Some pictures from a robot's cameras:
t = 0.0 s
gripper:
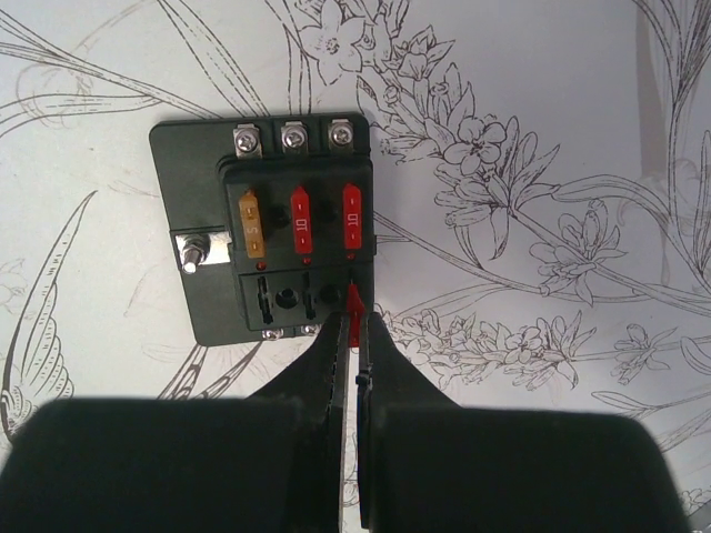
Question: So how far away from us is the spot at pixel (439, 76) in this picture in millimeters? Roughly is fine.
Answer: 147

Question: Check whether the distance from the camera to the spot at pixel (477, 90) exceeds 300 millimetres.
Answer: Nope.

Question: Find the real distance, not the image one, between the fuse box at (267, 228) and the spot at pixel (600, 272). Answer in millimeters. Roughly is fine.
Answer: 151

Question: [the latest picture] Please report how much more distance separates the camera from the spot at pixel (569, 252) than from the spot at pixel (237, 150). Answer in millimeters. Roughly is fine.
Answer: 49

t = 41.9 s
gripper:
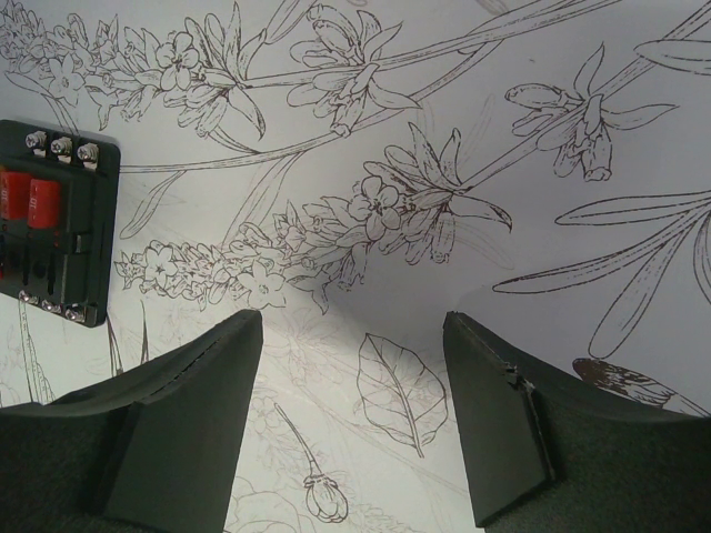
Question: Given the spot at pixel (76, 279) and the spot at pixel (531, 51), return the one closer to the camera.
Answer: spot at pixel (531, 51)

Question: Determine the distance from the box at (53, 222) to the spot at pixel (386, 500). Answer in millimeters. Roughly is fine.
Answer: 175

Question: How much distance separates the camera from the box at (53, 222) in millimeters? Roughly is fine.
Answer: 176

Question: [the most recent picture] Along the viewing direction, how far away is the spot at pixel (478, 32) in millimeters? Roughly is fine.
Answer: 139

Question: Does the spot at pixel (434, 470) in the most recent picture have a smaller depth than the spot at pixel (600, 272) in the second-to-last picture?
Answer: Yep.

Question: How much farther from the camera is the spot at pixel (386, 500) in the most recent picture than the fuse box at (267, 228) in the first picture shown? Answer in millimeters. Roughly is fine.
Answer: 36

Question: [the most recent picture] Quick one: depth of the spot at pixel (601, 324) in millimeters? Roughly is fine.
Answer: 139

